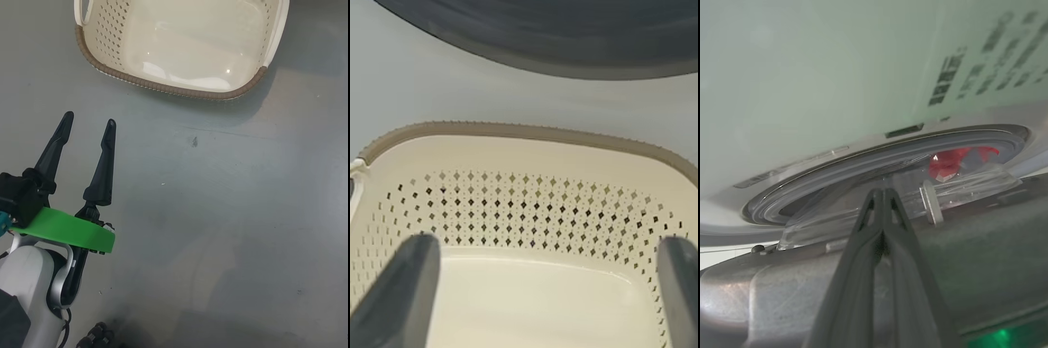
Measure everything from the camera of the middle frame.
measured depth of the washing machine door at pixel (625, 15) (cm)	32.5
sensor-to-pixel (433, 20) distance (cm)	34.7
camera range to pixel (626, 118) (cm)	42.4
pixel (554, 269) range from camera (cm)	47.9
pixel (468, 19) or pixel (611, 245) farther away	pixel (611, 245)
